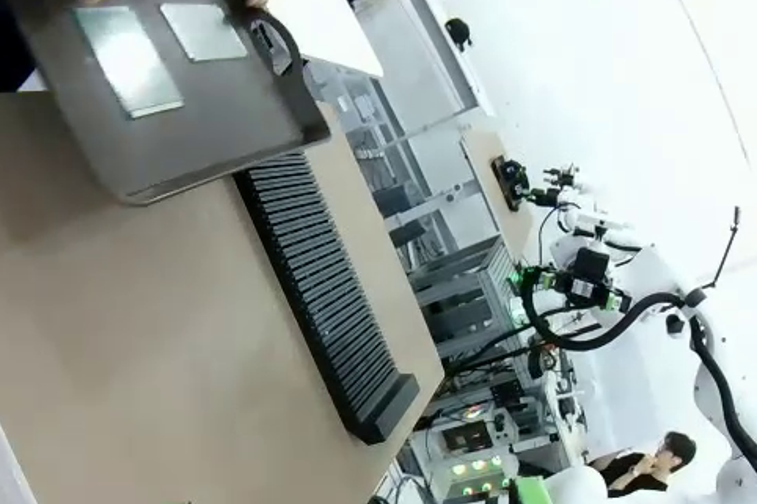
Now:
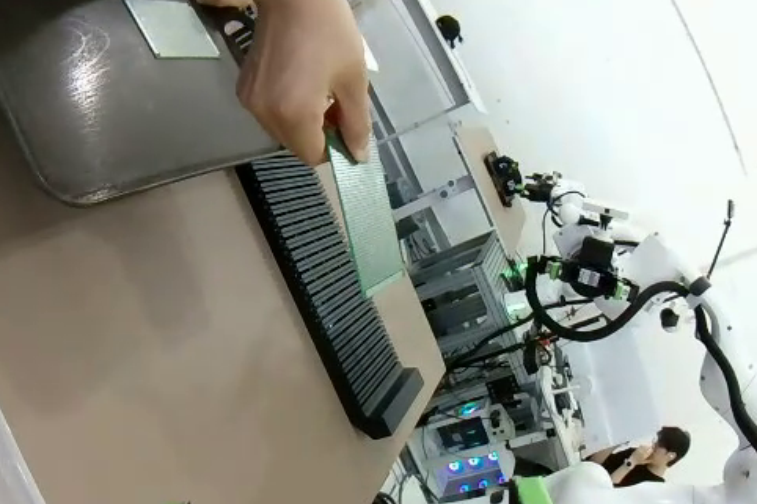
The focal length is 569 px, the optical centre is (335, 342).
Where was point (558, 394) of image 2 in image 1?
[562, 399]
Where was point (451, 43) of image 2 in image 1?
[460, 46]
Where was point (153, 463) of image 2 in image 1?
[146, 466]
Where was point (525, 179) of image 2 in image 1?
[537, 180]
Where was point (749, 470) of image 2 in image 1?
[742, 479]
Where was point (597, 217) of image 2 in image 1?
[592, 228]
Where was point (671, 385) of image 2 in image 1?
[674, 391]
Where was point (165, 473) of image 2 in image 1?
[158, 476]
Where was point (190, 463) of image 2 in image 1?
[183, 467]
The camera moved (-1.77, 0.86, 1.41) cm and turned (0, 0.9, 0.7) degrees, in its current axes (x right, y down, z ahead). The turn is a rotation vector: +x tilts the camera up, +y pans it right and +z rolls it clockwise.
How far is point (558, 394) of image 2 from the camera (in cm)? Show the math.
In image 1: (562, 399)
Lens distortion: too large to triangulate
Estimated depth ≈ 263.8 cm
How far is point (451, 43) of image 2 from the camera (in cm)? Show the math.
In image 1: (460, 46)
Lens distortion: too large to triangulate
Estimated depth ≈ 310.9 cm
